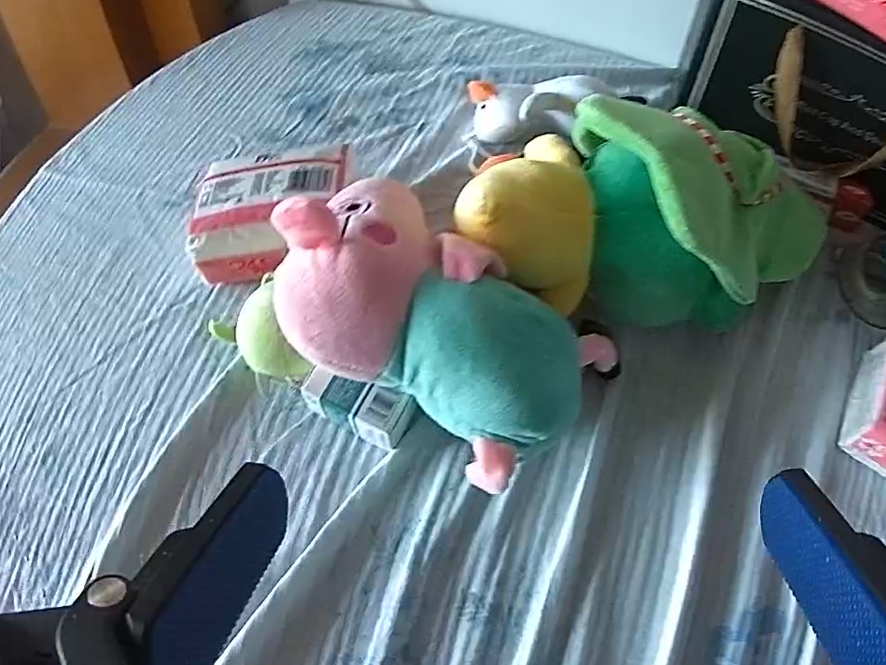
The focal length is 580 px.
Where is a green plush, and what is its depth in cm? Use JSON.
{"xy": [699, 210], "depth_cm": 31.2}
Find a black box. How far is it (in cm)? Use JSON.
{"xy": [865, 92], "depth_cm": 37.6}
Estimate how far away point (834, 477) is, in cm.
34.5
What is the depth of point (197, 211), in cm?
34.9
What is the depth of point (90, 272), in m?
0.375
